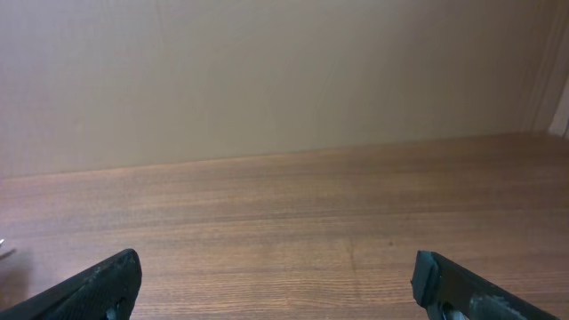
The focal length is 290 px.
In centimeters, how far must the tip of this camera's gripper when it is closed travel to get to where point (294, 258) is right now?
26.8

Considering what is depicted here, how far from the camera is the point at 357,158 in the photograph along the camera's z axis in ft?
1.878

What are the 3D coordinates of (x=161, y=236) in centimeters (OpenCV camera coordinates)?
(-17.4, 11.1, 41.5)

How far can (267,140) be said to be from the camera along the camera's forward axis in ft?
2.055

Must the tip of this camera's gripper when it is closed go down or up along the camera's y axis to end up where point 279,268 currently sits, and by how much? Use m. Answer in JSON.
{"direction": "down", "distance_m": 0.093}

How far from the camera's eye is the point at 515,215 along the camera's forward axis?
0.375 m

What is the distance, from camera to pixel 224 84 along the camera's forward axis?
1.878 ft

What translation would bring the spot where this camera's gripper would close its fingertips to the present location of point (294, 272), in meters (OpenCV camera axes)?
(0.015, 0.094, 0.234)

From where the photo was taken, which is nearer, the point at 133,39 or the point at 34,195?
the point at 133,39

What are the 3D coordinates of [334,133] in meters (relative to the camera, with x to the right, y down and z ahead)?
(0.113, -0.054, 0.618)

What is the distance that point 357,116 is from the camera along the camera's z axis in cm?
60.0

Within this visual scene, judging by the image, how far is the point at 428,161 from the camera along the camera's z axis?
1.741 ft

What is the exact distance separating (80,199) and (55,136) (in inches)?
7.59

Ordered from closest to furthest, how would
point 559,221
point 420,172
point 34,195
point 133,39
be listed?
1. point 559,221
2. point 420,172
3. point 133,39
4. point 34,195

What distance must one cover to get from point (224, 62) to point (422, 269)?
53.4cm

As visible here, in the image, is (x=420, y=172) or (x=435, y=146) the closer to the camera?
(x=420, y=172)

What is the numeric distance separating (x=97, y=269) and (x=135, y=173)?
0.602 m

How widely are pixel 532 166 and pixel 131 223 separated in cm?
66.2

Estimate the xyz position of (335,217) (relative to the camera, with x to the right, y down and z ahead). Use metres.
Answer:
(0.077, 0.083, 0.412)

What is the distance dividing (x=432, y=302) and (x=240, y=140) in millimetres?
563

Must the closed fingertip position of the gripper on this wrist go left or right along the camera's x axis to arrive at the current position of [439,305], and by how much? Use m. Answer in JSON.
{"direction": "right", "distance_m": 0.046}

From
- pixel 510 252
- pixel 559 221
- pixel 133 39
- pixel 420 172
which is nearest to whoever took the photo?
pixel 510 252

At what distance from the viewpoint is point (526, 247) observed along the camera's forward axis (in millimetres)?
326

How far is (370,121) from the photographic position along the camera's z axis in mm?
605

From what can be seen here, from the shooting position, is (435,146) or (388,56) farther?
(435,146)

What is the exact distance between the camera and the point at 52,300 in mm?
61

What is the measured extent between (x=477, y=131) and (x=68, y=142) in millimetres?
893
